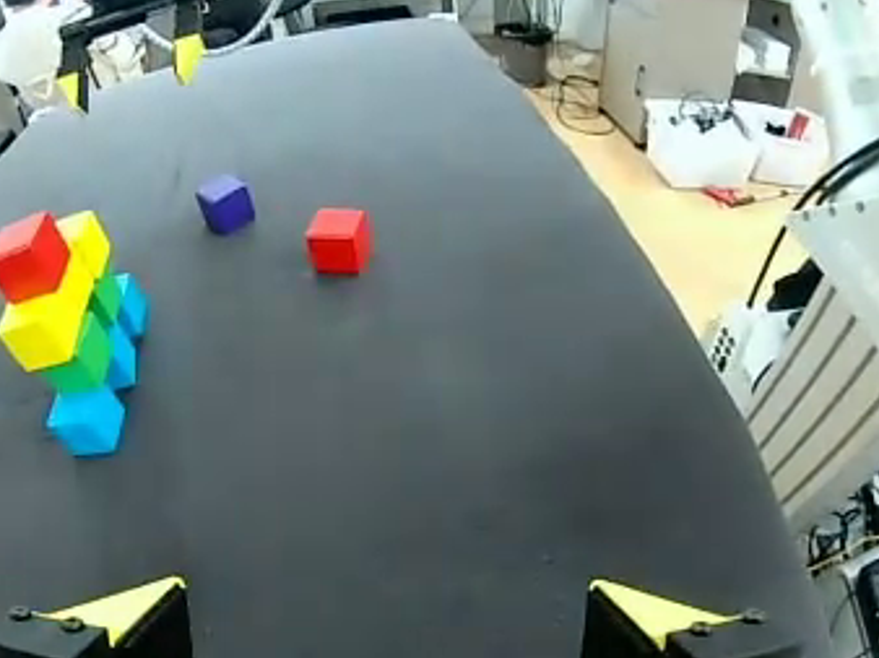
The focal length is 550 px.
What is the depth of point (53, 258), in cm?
22.5
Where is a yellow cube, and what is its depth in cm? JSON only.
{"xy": [37, 326], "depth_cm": 22.0}
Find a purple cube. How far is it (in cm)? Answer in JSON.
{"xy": [222, 196], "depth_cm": 36.6}
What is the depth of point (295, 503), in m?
0.251
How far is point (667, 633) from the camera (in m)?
0.077
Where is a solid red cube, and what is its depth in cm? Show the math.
Pixel: (339, 235)
Edge pixels: (339, 209), (339, 274)
Span in the image = 274 − 209 = 65 px
Physical span ≈ 4.2 cm
Distance = focal length × physical span / span in the image = 550 × 4.2 / 65 = 35.5 cm
